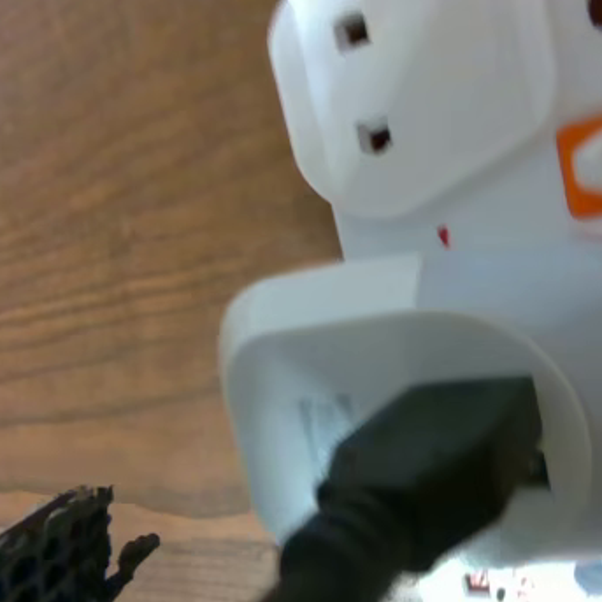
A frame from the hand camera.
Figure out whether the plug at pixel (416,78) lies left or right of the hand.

right

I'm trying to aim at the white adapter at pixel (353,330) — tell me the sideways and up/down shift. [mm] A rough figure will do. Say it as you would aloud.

right: zero millimetres, then up: thirty-eight millimetres

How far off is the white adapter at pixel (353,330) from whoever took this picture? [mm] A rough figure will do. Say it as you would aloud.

seventy-five millimetres

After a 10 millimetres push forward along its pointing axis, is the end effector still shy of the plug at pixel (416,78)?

yes

